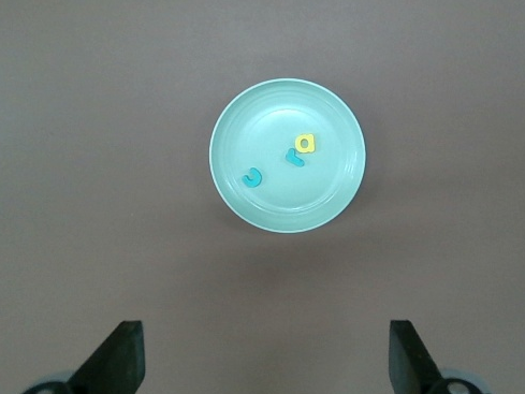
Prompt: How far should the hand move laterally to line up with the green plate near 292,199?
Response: From here, 7 mm to the right.

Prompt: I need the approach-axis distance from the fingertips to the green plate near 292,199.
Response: 390 mm or so.

